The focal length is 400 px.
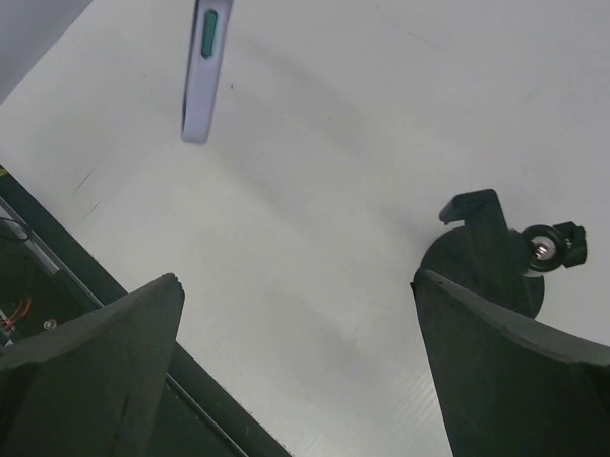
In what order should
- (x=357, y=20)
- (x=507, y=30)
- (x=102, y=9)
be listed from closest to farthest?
(x=507, y=30) → (x=357, y=20) → (x=102, y=9)

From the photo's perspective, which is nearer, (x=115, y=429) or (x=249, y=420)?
(x=115, y=429)

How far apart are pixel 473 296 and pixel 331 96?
0.391 metres

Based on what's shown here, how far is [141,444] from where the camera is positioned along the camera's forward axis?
0.364 ft

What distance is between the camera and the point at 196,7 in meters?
0.154

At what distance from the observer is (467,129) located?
0.424 meters

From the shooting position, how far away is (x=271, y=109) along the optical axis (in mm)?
477

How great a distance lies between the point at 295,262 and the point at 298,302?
42 millimetres

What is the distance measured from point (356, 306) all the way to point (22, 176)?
47.5 cm

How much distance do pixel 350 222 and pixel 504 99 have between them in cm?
21.2

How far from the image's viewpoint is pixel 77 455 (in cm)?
8.0

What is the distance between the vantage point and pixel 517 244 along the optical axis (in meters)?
0.212

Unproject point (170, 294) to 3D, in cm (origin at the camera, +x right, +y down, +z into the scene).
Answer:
(-4.6, 2.3, 13.5)

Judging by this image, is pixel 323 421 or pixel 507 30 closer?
pixel 323 421

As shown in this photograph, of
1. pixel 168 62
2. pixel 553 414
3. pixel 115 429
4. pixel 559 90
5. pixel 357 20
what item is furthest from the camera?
pixel 168 62

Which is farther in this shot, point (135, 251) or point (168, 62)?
point (168, 62)

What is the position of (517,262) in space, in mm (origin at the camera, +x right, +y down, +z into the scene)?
(111, 18, 206)

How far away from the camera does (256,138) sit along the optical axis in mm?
471

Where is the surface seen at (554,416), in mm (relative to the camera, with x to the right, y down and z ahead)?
(43, 33, 68)

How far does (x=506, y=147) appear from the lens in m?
0.411

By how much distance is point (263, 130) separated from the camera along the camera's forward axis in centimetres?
47.2

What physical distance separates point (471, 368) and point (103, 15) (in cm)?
67.3

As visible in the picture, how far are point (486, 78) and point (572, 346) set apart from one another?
1.405 ft
